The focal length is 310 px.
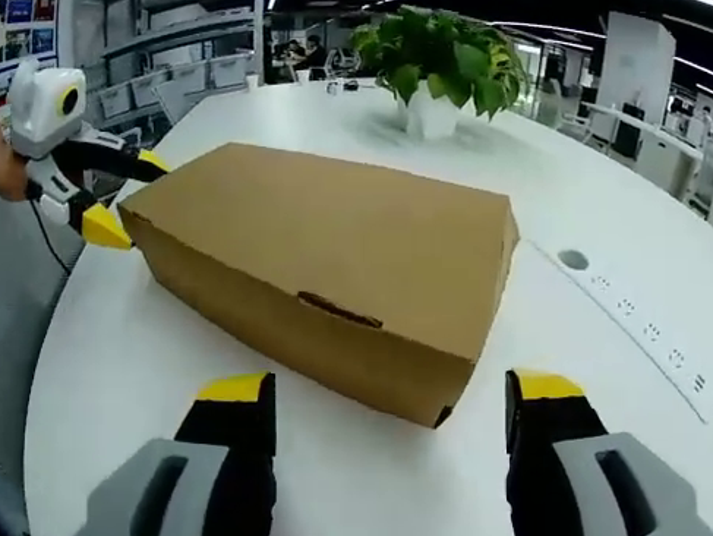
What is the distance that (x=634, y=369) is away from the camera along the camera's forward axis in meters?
0.172

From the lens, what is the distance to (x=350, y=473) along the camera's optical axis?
15.1 cm

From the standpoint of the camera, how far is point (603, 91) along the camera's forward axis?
315.6 cm

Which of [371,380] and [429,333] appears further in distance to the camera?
[371,380]

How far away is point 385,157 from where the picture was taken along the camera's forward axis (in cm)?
50.8

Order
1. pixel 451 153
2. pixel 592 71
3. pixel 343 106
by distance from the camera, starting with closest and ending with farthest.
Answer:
pixel 451 153
pixel 343 106
pixel 592 71

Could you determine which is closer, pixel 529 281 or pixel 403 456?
pixel 403 456

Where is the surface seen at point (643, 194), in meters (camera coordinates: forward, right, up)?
(0.441, 0.622, 0.146)

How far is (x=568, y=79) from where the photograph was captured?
390.8 centimetres

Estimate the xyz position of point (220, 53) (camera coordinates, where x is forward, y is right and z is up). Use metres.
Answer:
(4.178, -2.594, 3.731)

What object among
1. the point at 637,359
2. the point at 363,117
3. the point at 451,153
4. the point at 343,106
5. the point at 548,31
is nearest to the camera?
the point at 637,359

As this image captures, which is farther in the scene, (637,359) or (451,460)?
(637,359)

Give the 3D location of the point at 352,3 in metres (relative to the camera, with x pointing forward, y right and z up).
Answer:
(4.806, -0.276, 5.576)

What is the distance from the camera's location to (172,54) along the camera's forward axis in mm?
3374

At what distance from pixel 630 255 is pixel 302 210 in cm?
40.5

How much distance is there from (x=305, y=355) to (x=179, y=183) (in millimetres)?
183

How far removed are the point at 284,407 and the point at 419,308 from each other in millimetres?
120

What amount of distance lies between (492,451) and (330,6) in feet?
23.850

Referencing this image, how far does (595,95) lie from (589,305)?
5.612 m

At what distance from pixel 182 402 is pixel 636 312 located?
0.413m

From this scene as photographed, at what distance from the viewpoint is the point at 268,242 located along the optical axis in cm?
16.5

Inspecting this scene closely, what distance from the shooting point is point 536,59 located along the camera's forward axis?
163.27 inches

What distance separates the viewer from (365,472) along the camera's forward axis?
152 mm
